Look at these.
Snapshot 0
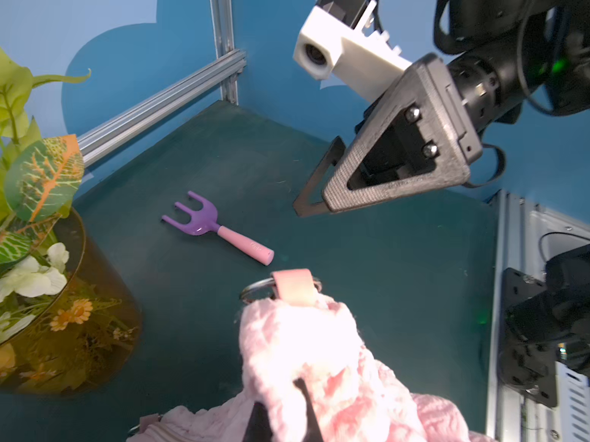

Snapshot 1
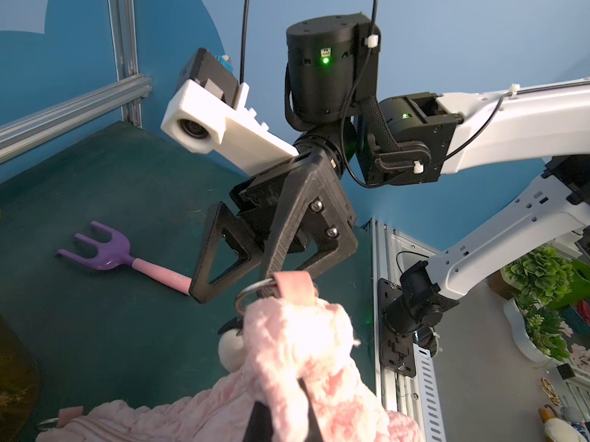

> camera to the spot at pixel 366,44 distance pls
7.5 inches
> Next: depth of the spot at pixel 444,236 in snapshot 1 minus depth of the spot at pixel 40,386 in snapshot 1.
17.7 inches
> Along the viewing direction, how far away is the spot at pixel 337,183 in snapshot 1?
7.1 inches
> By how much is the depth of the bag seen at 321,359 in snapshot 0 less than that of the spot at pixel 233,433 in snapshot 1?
1.5 inches
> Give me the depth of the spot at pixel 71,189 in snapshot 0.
6.9 inches
